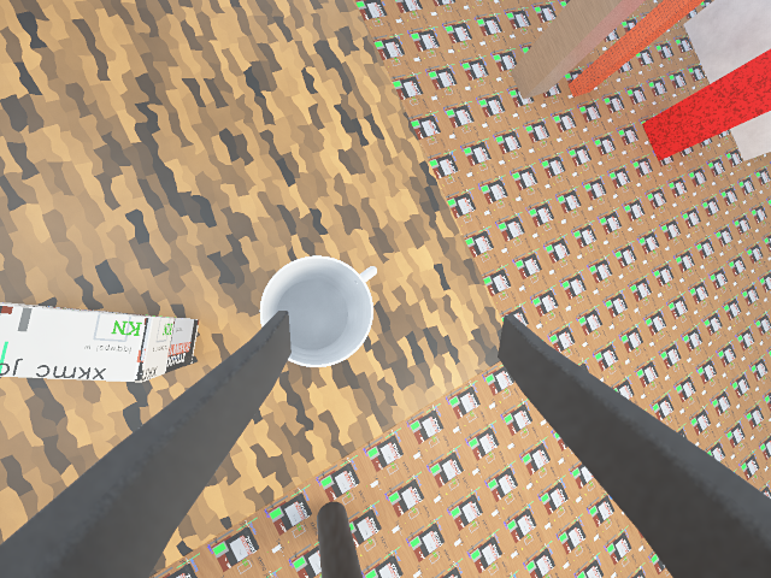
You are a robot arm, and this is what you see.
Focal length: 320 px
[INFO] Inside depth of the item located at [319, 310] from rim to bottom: 4.7 inches
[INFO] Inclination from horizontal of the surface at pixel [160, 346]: 90°
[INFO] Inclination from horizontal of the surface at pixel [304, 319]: 0°
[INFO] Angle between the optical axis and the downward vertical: 16°
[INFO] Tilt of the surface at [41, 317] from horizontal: 0°
